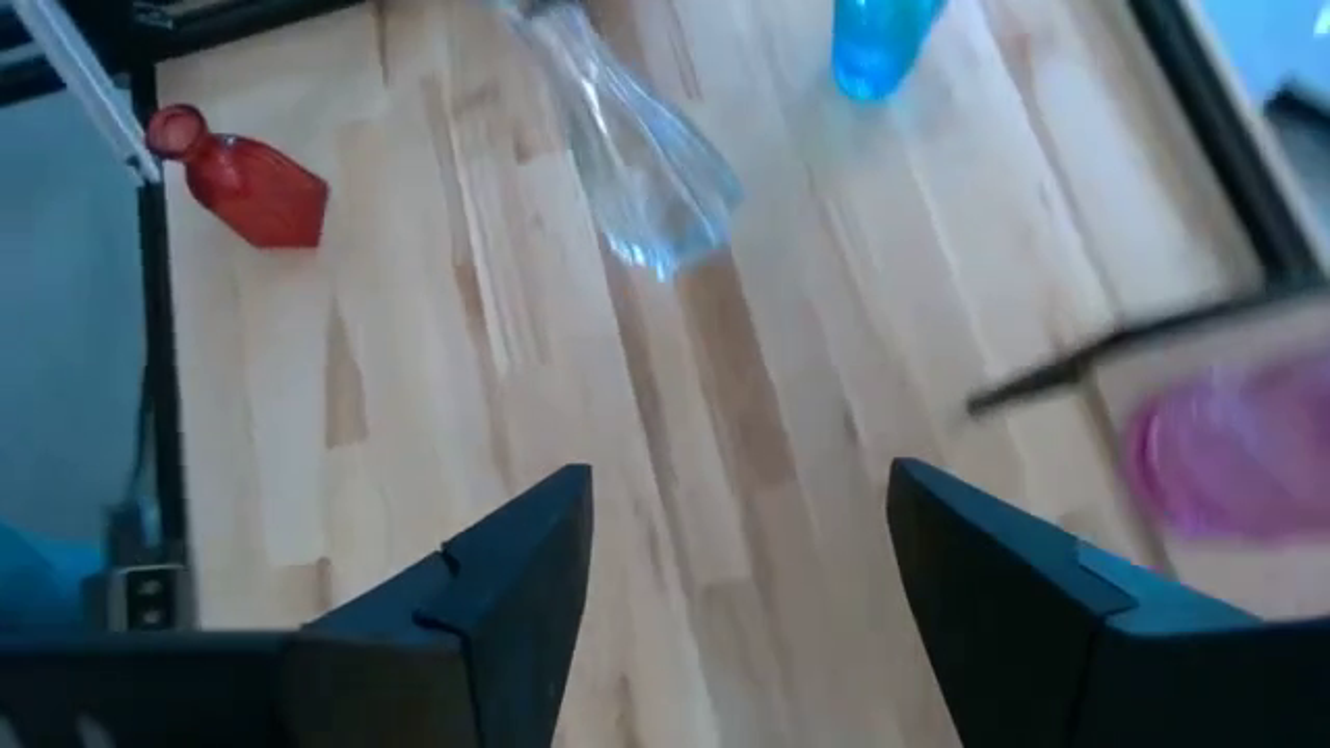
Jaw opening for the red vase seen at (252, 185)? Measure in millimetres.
55 millimetres
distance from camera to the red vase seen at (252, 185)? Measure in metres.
0.438 metres
